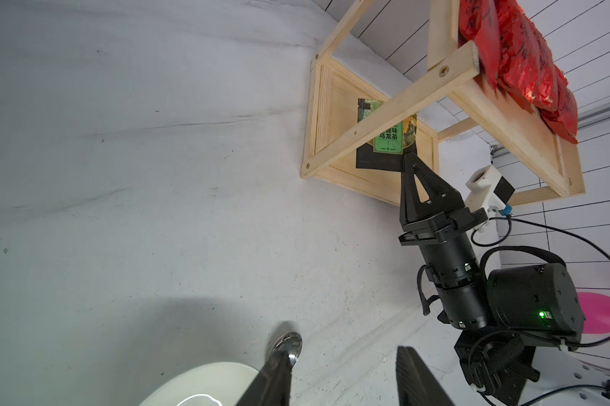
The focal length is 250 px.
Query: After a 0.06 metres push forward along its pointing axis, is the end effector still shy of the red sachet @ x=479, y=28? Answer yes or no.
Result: Yes.
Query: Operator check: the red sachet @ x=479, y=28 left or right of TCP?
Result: Right.
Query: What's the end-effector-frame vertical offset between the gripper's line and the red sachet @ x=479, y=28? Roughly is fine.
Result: 0.12 metres up.
